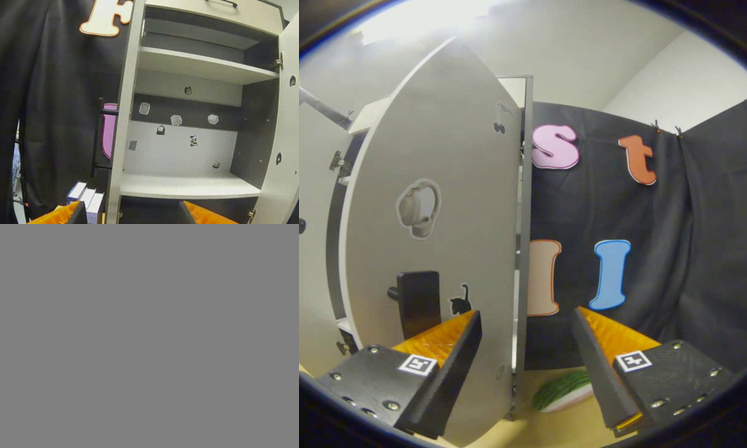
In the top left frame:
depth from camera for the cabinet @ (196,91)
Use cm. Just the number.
81.8
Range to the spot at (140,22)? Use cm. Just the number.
27.9
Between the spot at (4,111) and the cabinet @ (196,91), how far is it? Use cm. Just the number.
73.7
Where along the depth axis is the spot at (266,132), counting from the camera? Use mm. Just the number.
629
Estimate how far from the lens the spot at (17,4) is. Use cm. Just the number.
53.2
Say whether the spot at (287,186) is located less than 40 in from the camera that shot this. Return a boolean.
True
